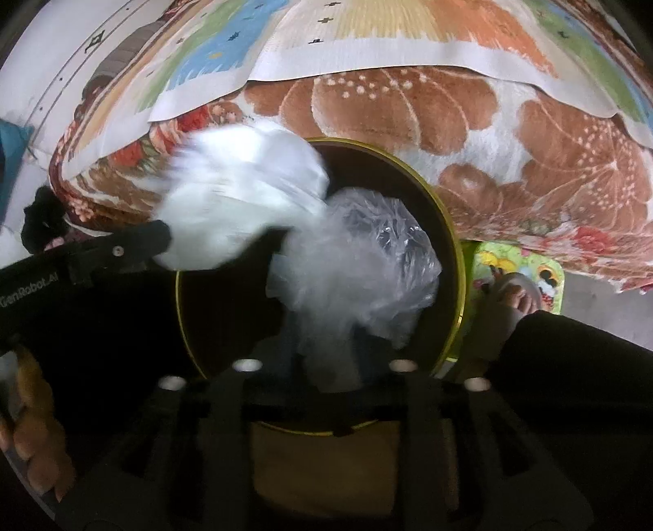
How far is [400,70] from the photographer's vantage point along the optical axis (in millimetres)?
139

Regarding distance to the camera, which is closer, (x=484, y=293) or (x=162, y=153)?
(x=162, y=153)

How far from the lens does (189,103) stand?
199 millimetres

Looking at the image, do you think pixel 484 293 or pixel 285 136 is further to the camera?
pixel 484 293

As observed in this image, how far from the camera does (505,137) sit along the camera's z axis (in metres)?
0.14

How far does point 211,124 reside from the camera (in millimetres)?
207

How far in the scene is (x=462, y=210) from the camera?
237mm

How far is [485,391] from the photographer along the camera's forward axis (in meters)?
0.06

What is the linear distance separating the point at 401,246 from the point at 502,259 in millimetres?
375

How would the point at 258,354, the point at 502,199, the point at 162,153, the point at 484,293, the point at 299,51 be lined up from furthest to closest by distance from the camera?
the point at 484,293, the point at 162,153, the point at 502,199, the point at 299,51, the point at 258,354

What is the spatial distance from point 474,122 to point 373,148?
3.40 inches

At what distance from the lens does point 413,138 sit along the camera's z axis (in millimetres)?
175

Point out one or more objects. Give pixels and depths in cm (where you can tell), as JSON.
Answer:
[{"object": "clear crinkled plastic bag", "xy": [355, 278]}, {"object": "green patterned mat", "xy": [527, 266], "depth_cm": 34.2}, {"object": "blurred white bag", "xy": [241, 196], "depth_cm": 12.7}, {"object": "floral brown blanket", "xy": [408, 106], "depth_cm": 15.4}]

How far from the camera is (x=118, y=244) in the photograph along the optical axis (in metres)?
0.09

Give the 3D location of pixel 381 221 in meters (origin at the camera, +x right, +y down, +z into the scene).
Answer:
(0.026, -0.017, 0.113)

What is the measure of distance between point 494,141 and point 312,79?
15.2cm

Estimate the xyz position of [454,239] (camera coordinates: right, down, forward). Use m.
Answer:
(0.089, -0.012, 0.154)

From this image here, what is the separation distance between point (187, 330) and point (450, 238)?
231mm
